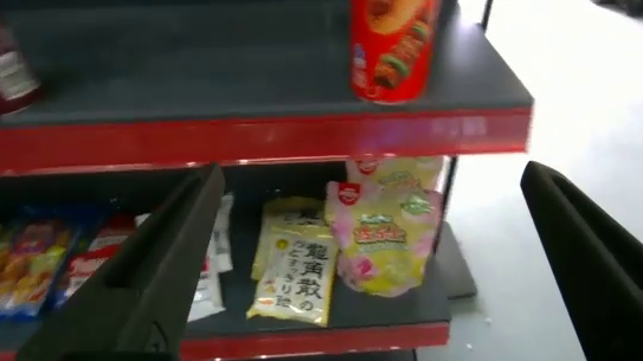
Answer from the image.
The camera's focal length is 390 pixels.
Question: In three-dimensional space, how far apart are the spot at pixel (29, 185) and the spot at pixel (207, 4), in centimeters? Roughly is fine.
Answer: 54 cm

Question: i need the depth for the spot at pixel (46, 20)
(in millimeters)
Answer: 550 mm

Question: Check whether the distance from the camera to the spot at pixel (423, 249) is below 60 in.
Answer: yes

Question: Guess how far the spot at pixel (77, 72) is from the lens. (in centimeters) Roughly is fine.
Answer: 41 cm

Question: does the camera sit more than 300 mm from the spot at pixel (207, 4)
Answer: yes

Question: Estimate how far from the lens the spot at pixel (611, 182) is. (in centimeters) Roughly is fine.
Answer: 161 cm

